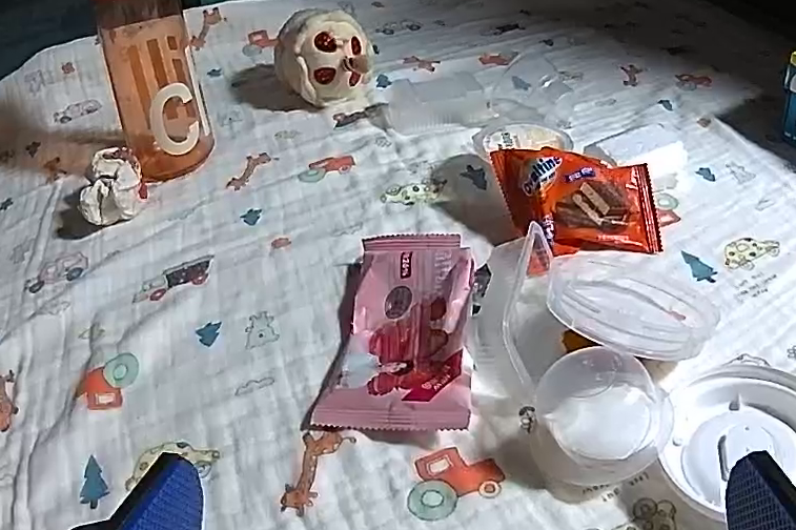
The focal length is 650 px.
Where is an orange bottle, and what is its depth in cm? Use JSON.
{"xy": [145, 41], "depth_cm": 41.4}
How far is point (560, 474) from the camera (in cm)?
27.5
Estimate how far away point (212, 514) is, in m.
0.27
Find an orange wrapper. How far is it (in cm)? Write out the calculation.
Position in the image: (582, 199)
Opposite edges: (501, 193), (658, 212)
Apparent size = sqrt((658 - 501)**2 + (212 - 193)**2) = 158 px
Actual size ~ 10.3 cm
Depth = focal length * actual size / apparent size = 650 * 10.3 / 158 = 42.4 cm
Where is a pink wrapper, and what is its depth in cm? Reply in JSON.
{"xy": [403, 346], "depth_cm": 33.1}
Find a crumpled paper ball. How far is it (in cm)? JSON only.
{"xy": [110, 185], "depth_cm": 41.1}
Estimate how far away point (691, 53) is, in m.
0.65
